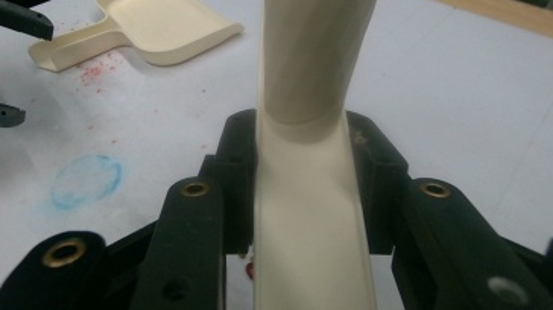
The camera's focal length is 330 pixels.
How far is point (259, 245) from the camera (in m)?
0.074
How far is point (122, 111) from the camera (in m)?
0.279
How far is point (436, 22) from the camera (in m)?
0.349
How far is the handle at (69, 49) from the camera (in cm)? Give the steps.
True size ≈ 8.8 cm
Endpoints: (34, 62), (121, 30)
Size in pixels = sqrt((121 - 34)^2 + (62 - 30)^2) = 93 px
Depth = focal length * true size / size in pixels = 330 * 8.8 / 93 = 31.2 cm
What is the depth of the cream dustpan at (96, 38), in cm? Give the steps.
True size ≈ 18.4 cm
Endpoints: (32, 58), (205, 6)
Size in pixels = sqrt((205 - 32)^2 + (58 - 6)^2) = 181 px
Depth = focal length * true size / size in pixels = 330 * 18.4 / 181 = 33.5 cm
